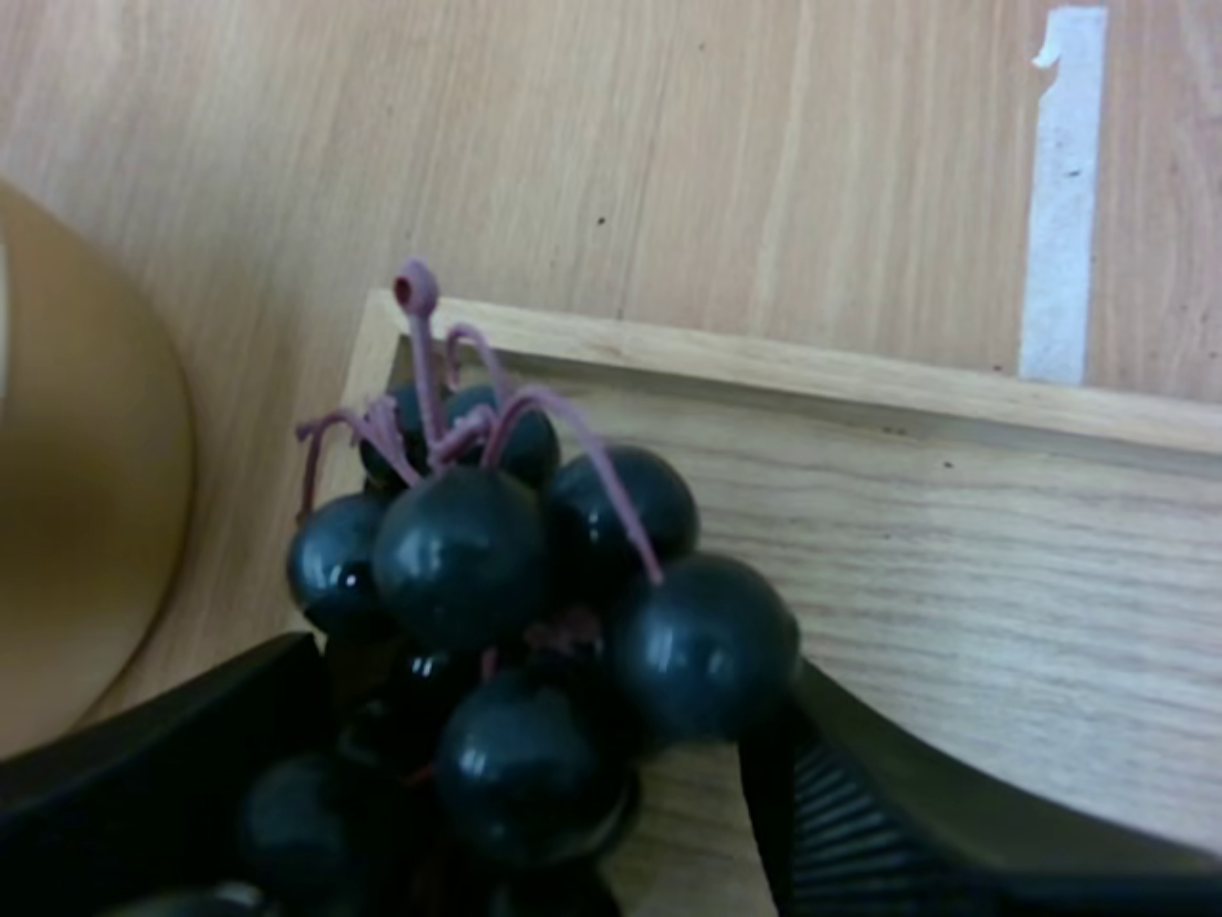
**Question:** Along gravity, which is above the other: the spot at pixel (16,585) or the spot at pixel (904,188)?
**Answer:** spot at pixel (16,585)

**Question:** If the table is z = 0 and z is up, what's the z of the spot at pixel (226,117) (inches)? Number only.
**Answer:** 0.0

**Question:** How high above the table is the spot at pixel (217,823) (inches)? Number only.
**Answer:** 2.5

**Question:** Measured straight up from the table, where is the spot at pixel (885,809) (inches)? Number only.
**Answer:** 3.0

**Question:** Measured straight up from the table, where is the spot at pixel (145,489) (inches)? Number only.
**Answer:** 0.9

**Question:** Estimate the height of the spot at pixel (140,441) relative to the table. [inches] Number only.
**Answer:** 1.0

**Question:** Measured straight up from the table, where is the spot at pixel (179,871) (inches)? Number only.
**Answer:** 2.8

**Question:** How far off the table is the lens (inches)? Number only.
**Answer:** 5.8

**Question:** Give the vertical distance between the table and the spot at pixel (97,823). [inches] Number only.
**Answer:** 3.2

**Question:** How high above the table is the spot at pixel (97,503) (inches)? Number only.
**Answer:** 1.4

